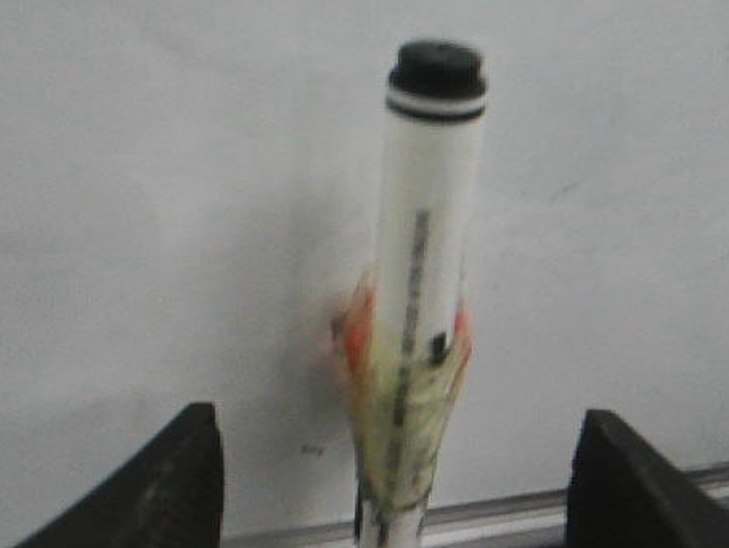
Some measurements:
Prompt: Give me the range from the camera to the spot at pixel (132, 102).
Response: 0.121 m

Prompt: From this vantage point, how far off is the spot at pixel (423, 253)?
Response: 0.129 m

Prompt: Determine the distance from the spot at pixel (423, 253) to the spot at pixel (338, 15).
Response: 0.040 m

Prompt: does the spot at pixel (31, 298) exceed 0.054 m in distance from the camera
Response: yes

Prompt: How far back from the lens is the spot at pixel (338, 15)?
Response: 0.124 m

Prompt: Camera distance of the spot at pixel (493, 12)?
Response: 0.134 m

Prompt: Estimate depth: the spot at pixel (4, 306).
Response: 0.133 m

